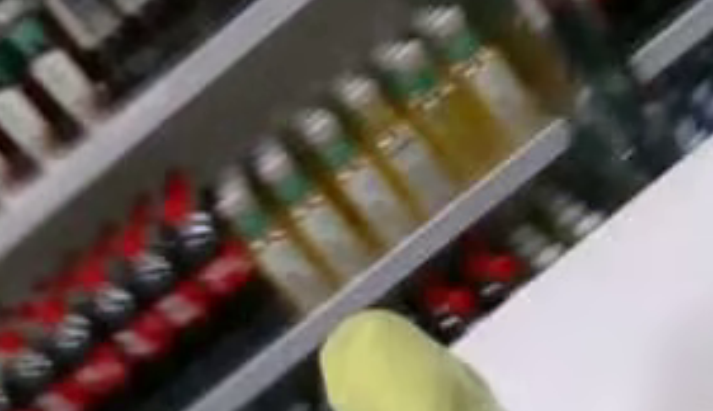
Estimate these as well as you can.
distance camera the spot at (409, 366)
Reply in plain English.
The camera is separated from the spot at (409, 366) by 9.8 in.
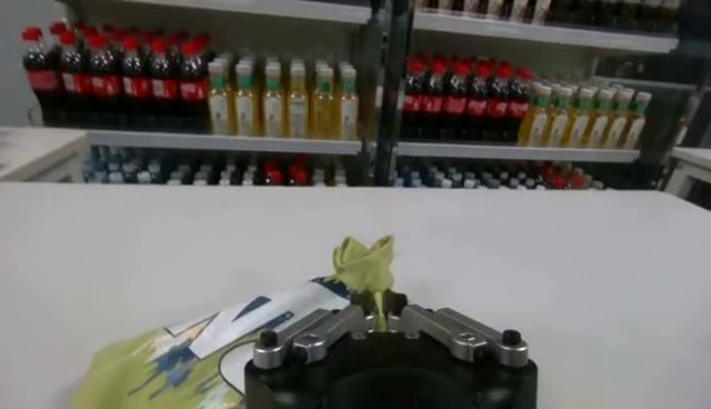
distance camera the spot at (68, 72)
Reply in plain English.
The camera is separated from the spot at (68, 72) by 36.2 in.
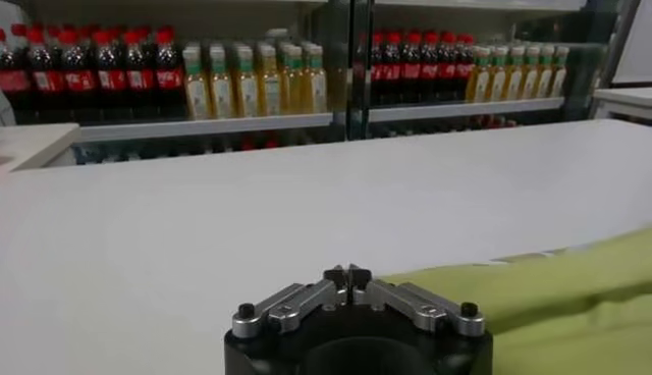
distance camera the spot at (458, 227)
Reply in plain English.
The camera is separated from the spot at (458, 227) by 14.2 in.
